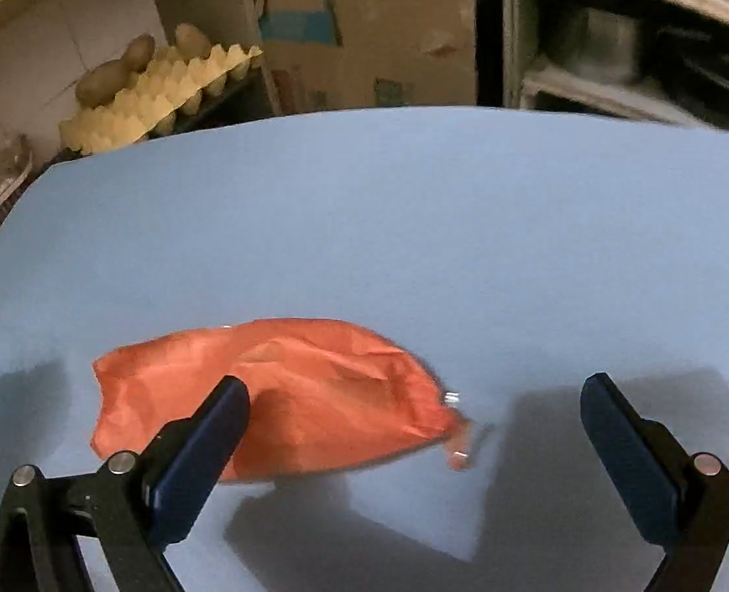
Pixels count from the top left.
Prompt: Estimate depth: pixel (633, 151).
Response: 176 millimetres

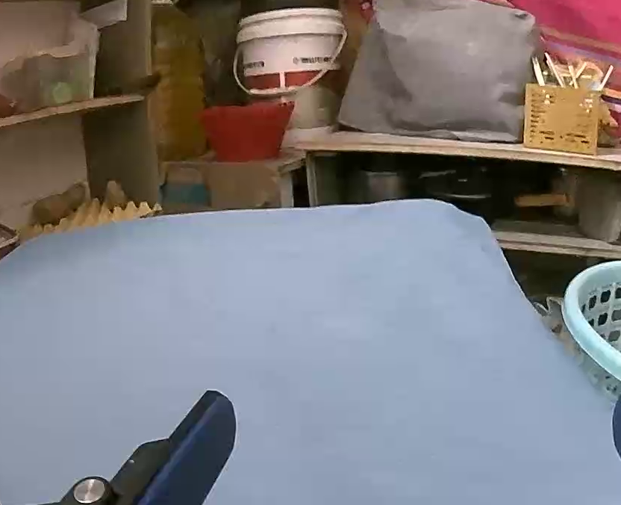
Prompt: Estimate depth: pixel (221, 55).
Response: 1308 millimetres

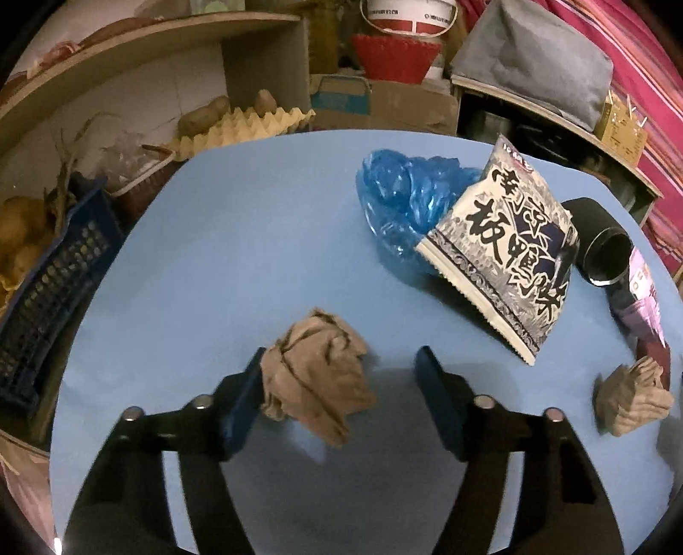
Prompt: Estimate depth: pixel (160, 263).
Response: 173 millimetres

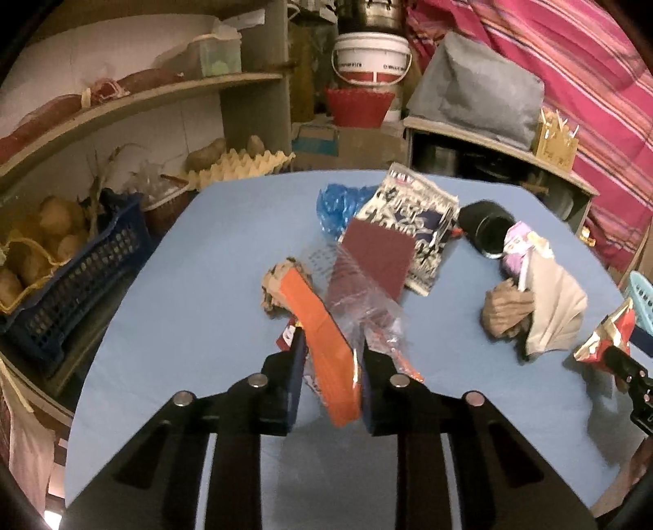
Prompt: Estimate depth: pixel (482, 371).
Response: 160 millimetres

